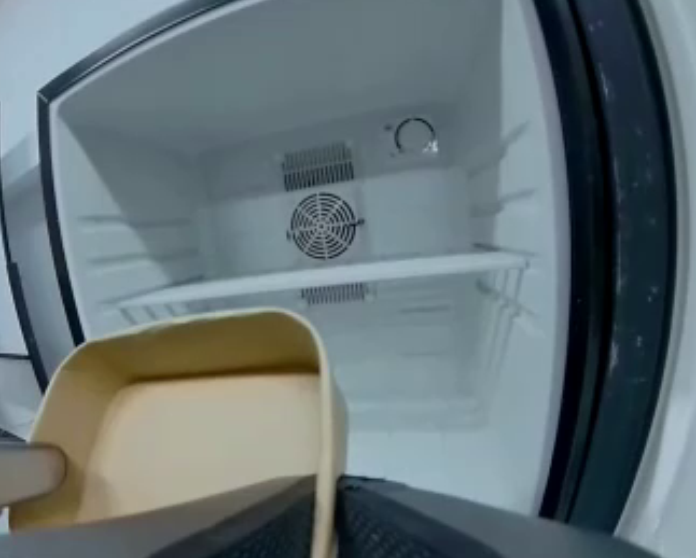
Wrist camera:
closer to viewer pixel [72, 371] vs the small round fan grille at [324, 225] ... Pixel [72, 371]
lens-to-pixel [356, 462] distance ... 32.8 cm
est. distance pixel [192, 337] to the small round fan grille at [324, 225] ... 27.0 cm
